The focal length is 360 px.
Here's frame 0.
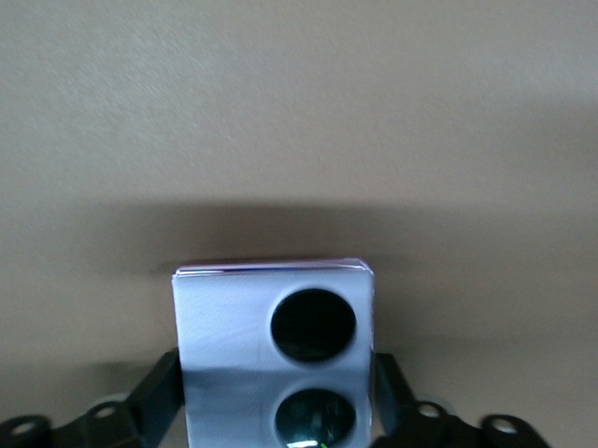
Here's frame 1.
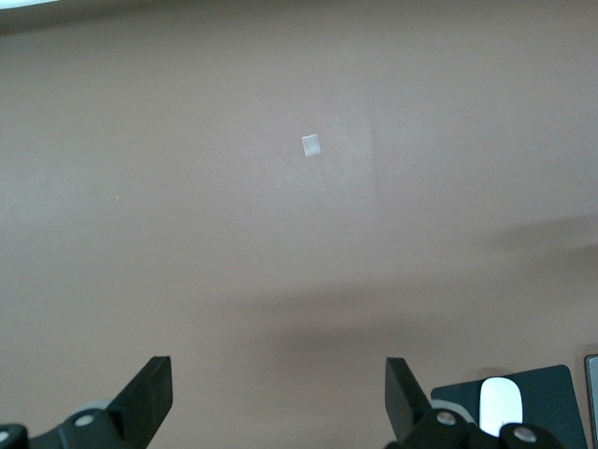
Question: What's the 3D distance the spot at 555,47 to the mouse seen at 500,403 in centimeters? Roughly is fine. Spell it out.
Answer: Fifty-three centimetres

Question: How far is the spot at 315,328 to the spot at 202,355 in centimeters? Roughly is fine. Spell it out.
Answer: Nineteen centimetres

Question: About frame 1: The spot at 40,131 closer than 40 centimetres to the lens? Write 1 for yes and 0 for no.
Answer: 0

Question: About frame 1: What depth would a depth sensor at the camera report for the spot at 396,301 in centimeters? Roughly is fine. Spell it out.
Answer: Fifty-six centimetres

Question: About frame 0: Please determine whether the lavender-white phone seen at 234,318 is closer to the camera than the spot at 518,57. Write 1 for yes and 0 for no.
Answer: 1

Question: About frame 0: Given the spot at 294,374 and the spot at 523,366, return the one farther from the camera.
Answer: The spot at 523,366

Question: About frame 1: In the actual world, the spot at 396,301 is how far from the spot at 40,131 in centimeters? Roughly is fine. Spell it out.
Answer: Sixty-four centimetres

